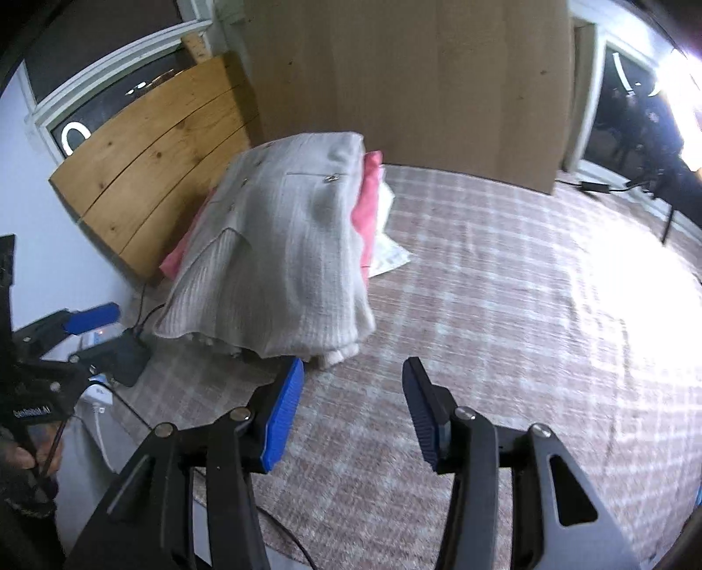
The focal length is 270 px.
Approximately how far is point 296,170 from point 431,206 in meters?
0.21

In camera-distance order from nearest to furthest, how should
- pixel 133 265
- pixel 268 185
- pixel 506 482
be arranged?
pixel 506 482 → pixel 268 185 → pixel 133 265

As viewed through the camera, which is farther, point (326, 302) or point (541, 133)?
point (541, 133)

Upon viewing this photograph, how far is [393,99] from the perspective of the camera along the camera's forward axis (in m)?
0.34

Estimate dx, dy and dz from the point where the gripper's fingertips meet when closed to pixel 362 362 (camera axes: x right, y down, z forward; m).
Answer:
(0.014, 0.034, 0.132)

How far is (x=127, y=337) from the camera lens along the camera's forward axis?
11.33 inches

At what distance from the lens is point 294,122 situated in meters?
0.44

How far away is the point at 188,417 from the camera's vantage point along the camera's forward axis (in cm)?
24.9

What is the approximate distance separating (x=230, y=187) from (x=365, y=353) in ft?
0.83

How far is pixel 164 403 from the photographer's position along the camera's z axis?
26.1 cm

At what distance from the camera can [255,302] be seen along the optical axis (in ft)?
0.79

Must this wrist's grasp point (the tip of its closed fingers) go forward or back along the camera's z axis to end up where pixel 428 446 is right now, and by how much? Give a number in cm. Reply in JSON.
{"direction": "back", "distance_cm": 5.7}

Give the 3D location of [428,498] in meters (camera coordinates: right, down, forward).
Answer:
(0.072, 0.182, 0.178)

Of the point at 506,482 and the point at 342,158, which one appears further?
the point at 342,158

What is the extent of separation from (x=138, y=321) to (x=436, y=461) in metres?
0.46

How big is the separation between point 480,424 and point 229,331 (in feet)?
0.79

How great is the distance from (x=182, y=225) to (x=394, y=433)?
471mm

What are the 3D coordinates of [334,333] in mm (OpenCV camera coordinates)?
(-10, 34, 215)

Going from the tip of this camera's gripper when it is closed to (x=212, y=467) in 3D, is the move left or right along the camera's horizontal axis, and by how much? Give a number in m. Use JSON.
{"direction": "left", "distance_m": 0.037}

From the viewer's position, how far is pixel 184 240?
1.057 ft

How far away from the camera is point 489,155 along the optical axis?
0.34 meters

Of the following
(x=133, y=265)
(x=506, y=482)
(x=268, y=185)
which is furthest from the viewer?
(x=133, y=265)

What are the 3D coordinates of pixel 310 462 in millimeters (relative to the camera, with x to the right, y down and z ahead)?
(-34, 159, 213)

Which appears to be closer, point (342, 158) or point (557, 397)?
point (557, 397)

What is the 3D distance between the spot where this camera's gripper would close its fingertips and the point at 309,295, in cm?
10.0

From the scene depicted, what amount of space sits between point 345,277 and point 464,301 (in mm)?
145

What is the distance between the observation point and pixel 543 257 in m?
0.29
